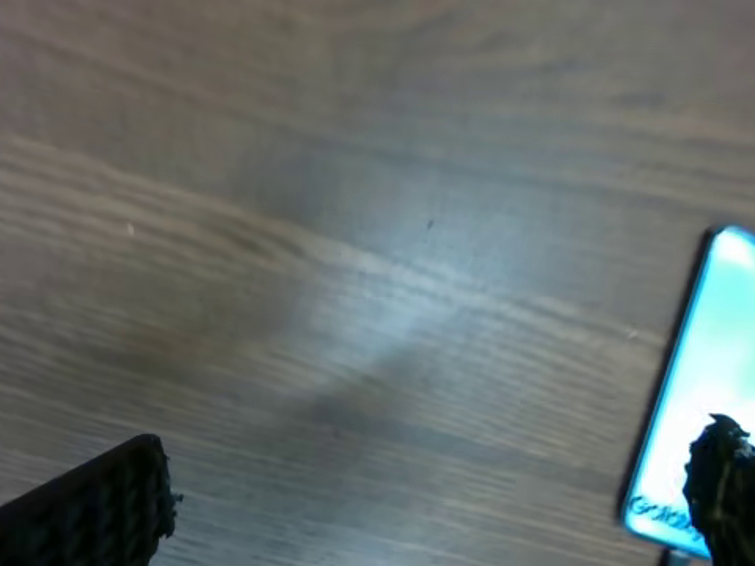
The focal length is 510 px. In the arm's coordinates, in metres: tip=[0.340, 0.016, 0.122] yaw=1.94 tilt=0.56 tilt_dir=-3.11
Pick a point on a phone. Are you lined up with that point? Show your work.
Phone: at (752, 321)
Going straight down, the gripper lands at: (352, 382)
Error right in the picture ≈ 0.201 m
Error up in the picture ≈ 0.028 m
Picture right, in the arm's axes = (cos(yaw), sin(yaw)) = (cos(1.94), sin(1.94)) = (-0.361, 0.933)
Picture up, in the arm's axes = (-sin(yaw), cos(yaw)) = (-0.933, -0.361)
Move = error right × picture right + error up × picture up = 0.201 × (-0.361, 0.933) + 0.028 × (-0.933, -0.361) = (-0.099, 0.177) m
New position = tip + move = (0.340, 0.016) + (-0.099, 0.177) = (0.241, 0.193) m
Length of the move = √((-0.099)² + 0.177²) = 0.203 m
Lined up (within 0.02 m)? 0.203 ≥ 0.02, so no
